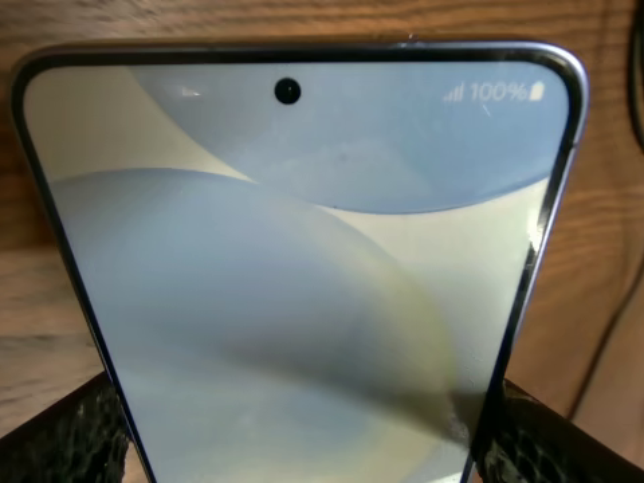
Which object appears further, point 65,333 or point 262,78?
point 65,333

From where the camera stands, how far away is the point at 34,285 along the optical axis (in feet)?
0.373

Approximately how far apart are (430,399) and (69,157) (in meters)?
0.078

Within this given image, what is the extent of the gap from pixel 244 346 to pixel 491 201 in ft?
0.166

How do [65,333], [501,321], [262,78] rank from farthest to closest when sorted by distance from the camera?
[65,333] → [501,321] → [262,78]

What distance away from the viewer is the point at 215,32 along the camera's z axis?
0.401ft

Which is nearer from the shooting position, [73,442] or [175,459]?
[73,442]

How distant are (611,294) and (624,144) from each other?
120 mm

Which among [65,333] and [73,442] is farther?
[65,333]

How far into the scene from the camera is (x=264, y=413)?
90 mm

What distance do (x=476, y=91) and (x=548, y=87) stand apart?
0.010 metres

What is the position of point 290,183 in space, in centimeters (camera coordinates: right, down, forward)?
(-0.5, -0.9, 6.7)

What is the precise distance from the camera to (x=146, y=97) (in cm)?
6.0

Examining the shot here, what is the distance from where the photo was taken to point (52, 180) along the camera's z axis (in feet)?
0.215

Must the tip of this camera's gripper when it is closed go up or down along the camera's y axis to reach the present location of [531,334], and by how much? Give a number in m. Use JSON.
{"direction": "down", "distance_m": 0.026}

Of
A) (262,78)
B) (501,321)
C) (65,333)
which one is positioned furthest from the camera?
(65,333)

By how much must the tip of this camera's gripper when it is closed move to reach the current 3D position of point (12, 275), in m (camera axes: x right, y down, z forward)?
(-0.077, -0.025, 0.015)

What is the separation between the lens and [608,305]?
337mm

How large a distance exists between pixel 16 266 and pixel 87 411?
5.8 cm

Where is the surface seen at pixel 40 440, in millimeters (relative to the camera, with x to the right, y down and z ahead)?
(-42, 30, 63)

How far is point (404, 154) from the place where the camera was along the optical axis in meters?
0.065

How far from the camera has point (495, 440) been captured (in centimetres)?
8.8

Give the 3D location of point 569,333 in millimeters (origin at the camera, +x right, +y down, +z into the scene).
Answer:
(176, 65, 311)

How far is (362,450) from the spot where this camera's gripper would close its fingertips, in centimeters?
1.7

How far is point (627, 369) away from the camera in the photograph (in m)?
0.405

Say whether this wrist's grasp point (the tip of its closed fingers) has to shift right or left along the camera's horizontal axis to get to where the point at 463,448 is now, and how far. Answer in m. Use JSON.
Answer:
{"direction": "right", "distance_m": 0.034}
